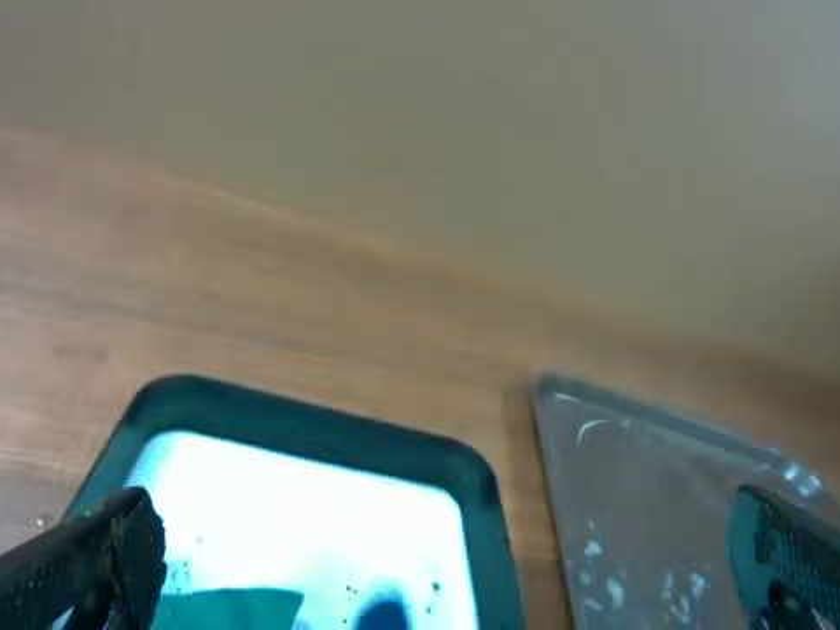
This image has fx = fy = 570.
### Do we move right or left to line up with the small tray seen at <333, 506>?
left

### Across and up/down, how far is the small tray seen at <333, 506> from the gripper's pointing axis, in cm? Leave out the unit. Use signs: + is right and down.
[-5.8, 14.7]

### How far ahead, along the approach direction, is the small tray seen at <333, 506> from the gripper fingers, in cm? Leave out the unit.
15.1

